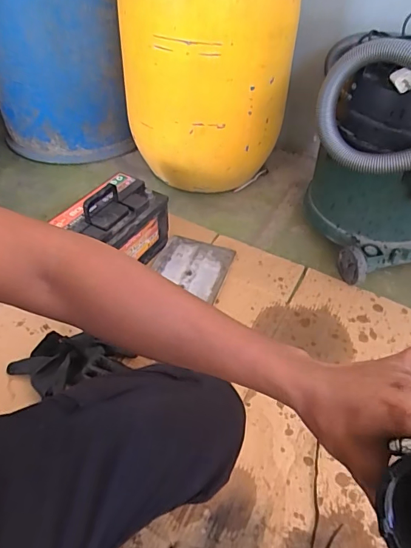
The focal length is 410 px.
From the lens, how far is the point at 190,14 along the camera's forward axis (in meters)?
0.842

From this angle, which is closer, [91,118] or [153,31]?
[153,31]

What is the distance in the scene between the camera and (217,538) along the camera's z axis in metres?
0.702

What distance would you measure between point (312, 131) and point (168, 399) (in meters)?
1.167

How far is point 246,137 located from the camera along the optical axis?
1093 millimetres

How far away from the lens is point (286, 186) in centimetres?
133.9

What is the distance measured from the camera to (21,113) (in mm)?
1258

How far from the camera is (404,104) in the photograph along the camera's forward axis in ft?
2.618

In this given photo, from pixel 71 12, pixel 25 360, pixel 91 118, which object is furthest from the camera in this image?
pixel 91 118

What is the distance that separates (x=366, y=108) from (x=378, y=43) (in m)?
0.134

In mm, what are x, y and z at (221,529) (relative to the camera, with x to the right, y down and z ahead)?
(27, 396, 710)

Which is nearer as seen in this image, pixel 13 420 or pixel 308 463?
pixel 13 420

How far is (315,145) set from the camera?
1.417 metres

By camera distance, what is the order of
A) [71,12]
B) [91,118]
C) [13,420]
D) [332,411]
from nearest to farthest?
[332,411] → [13,420] → [71,12] → [91,118]

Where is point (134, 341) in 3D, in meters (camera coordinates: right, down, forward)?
(-0.062, 0.057, 0.377)

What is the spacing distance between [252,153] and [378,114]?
39.9cm

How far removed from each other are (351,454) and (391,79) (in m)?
0.722

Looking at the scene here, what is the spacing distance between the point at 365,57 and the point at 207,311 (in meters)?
0.711

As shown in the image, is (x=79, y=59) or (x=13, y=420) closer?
(x=13, y=420)

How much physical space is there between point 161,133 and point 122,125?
0.257 m

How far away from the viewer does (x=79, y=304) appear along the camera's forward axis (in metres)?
0.363

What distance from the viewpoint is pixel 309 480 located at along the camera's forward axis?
753mm

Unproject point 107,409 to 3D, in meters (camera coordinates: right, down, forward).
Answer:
(-0.112, 0.152, 0.504)
